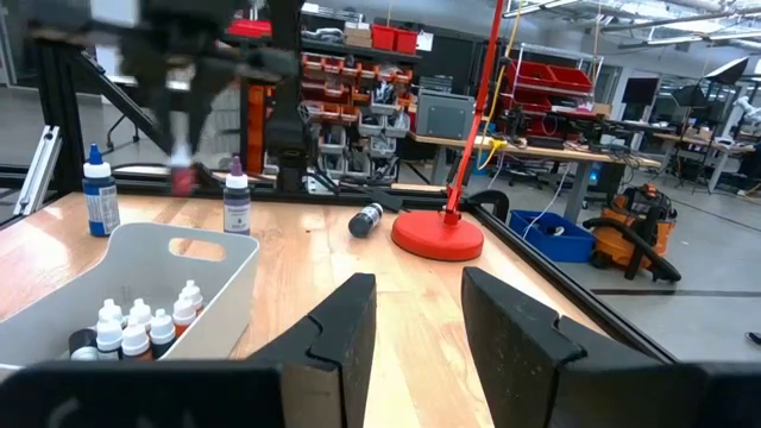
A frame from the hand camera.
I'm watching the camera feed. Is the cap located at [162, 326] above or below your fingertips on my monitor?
Below
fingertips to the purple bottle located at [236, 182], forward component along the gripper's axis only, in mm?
387 millimetres
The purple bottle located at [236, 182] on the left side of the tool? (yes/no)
Yes
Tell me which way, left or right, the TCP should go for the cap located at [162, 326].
Left
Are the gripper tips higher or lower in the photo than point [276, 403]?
Higher
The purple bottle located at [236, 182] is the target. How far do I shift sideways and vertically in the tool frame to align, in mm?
Left 202 millimetres / down 77 millimetres
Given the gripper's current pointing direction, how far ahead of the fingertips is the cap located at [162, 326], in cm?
14.8 centimetres
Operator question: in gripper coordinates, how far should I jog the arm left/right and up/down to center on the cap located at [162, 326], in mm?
Left 180 millimetres / down 125 millimetres
